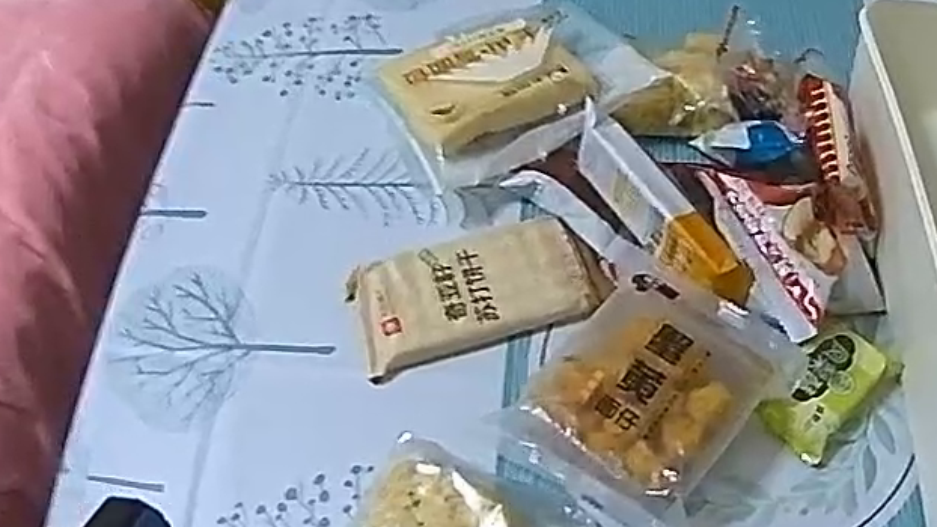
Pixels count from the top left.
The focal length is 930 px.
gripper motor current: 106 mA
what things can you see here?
wrapped snacks, a tree-print tablecloth, pink fabric, part of a white container
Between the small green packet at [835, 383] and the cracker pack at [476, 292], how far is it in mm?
Looks like 182 millimetres.
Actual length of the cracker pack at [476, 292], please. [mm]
close to 125 millimetres
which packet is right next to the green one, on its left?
the clear bag of golden-brown snack pieces with dark writing is just left of it.
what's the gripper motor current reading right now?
the gripper motor current is reading 106 mA.
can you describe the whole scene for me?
a bunch of individually wrapped snacks is spread over a table with a pale blue and white cover printed with trees. most of them are bunched up on the right, near the edge of a white container. there's some pink fabric along the left side.
